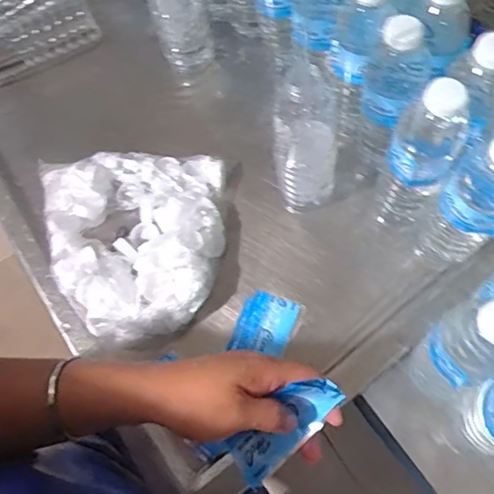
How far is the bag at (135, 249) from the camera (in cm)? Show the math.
Opposite edges: (128, 153), (128, 346)
Real span ≈ 21.0 cm
Span in the image = 346 - 153 = 193 px
Focal length ≈ 540 px
Depth = focal length · real span / span in the image = 540 · 21.0 / 193 = 58.8 cm
